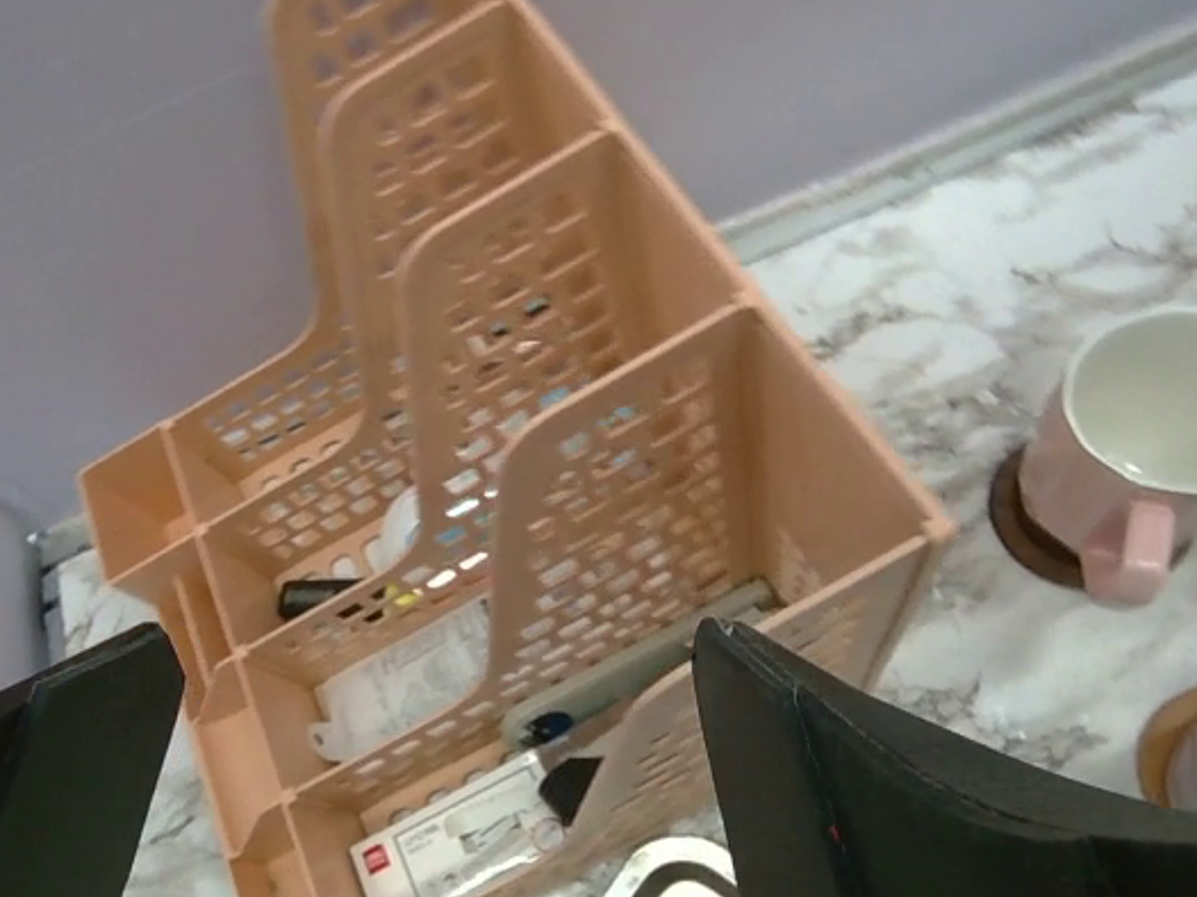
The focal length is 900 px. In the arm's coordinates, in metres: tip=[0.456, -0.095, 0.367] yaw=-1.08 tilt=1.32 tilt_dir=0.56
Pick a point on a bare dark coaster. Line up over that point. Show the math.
Bare dark coaster: at (1027, 540)
Spot straight below the gripper: (603, 796)
Error right in the picture ≈ 0.202 m
Error up in the picture ≈ 0.135 m
Picture right, in the arm's axes = (cos(yaw), sin(yaw)) = (cos(-1.08), sin(-1.08)) = (0.471, -0.882)
Picture up, in the arm's axes = (-sin(yaw), cos(yaw)) = (0.882, 0.471)
Move = error right × picture right + error up × picture up = 0.202 × (0.471, -0.882) + 0.135 × (0.882, 0.471) = (0.214, -0.115) m
Target = tip + move = (0.456, -0.095) + (0.214, -0.115) = (0.670, -0.210) m
Length of the move = √(0.214² + (-0.115)²) = 0.243 m
Lined up already (within 0.02 m)? 0.243 ≥ 0.02, so no
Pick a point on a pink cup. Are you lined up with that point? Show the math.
Pink cup: at (1109, 470)
Spot straight below the gripper: (603, 796)
Error right in the picture ≈ 0.201 m
Error up in the picture ≈ 0.117 m
Picture right, in the arm's axes = (cos(yaw), sin(yaw)) = (cos(-1.08), sin(-1.08)) = (0.471, -0.882)
Picture up, in the arm's axes = (-sin(yaw), cos(yaw)) = (0.882, 0.471)
Move = error right × picture right + error up × picture up = 0.201 × (0.471, -0.882) + 0.117 × (0.882, 0.471) = (0.198, -0.122) m
Target = tip + move = (0.456, -0.095) + (0.198, -0.122) = (0.654, -0.217) m
Length of the move = √(0.198² + (-0.122)²) = 0.233 m
Lined up (within 0.02 m)? 0.233 ≥ 0.02, so no
